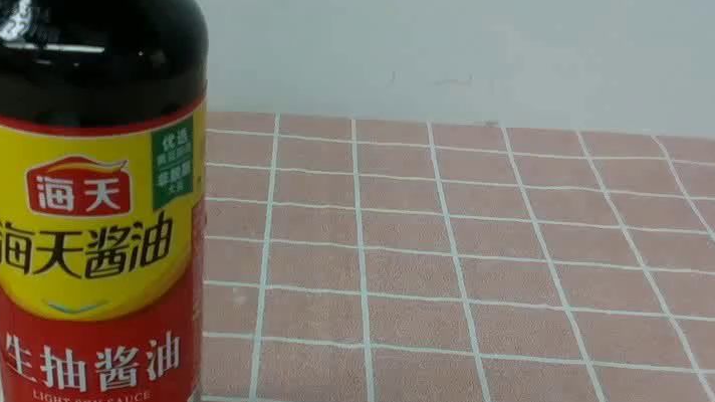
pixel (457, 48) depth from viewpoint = 57.2 centimetres
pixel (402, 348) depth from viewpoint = 38.2 centimetres
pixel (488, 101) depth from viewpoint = 59.2 centimetres
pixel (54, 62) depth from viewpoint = 18.6 centimetres
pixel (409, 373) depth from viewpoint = 36.9 centimetres
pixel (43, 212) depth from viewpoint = 20.1 centimetres
